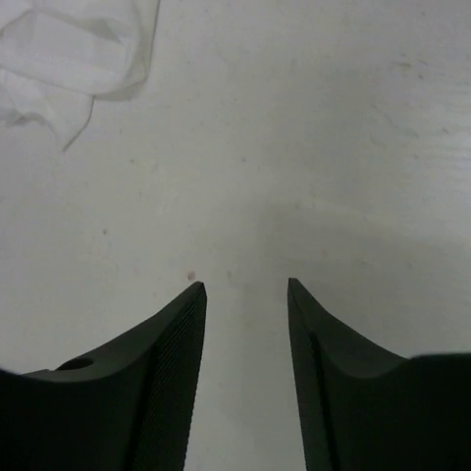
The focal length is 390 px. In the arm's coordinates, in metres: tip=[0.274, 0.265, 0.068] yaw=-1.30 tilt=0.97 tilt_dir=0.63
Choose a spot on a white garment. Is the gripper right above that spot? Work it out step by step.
White garment: pixel (37, 58)
Going straight down, the gripper lands at: (293, 278)
Gap right in the picture ≈ -0.187 m
Gap up in the picture ≈ 0.150 m
Picture right, in the arm's axes = (cos(yaw), sin(yaw)) = (cos(-1.30), sin(-1.30)) = (0.267, -0.964)
Picture up, in the arm's axes = (-sin(yaw), cos(yaw)) = (0.964, 0.267)
Move = gap right * picture right + gap up * picture up = -0.187 * (0.267, -0.964) + 0.150 * (0.964, 0.267) = (0.095, 0.220) m
Goal = tip + move = (0.274, 0.265) + (0.095, 0.220) = (0.369, 0.485) m
Distance to move = sqrt(0.095^2 + 0.220^2) = 0.240 m
Lined up (within 0.02 m)? 0.240 >= 0.02, so no
